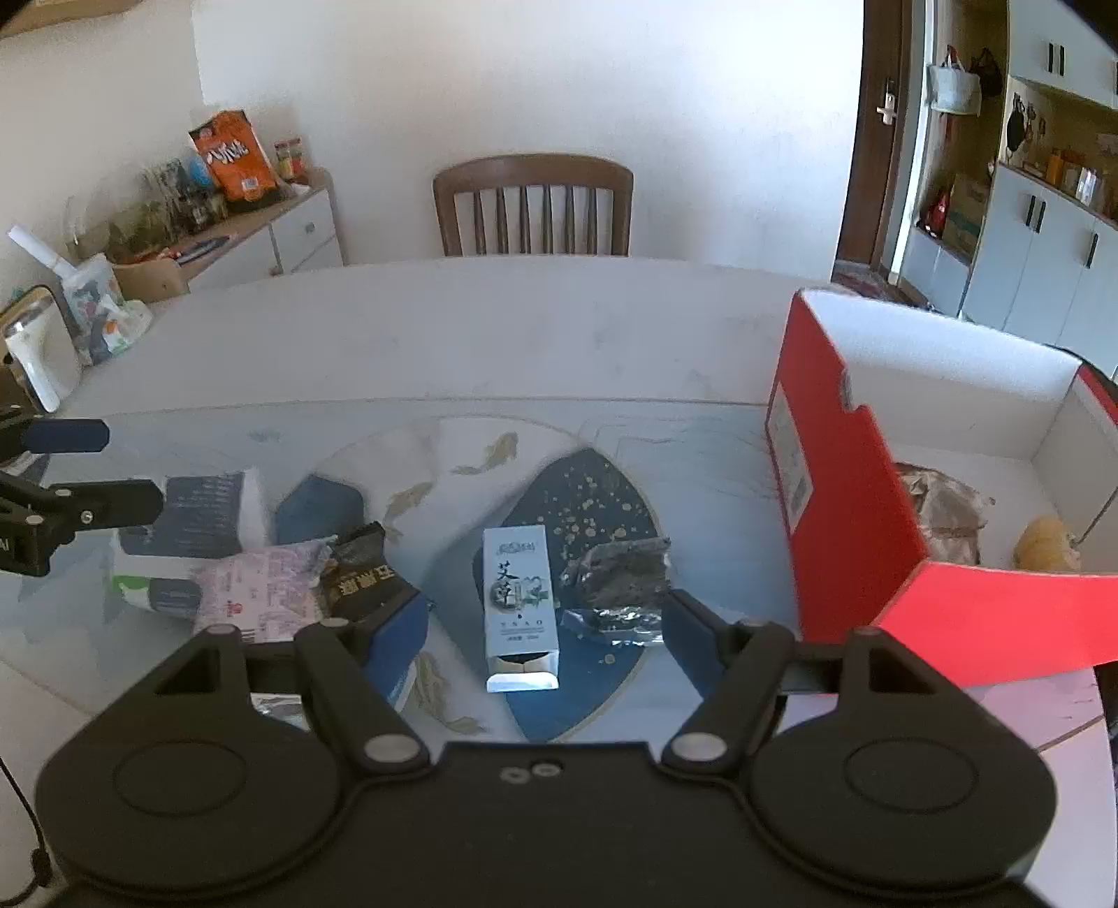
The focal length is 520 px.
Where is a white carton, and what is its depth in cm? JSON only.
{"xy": [518, 600], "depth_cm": 22.6}
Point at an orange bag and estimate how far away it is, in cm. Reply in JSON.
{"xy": [227, 143], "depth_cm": 79.7}
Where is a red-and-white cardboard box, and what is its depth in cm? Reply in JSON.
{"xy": [875, 385], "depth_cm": 30.9}
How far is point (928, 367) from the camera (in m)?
0.29
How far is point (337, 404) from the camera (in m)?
0.40
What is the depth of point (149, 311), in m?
0.58
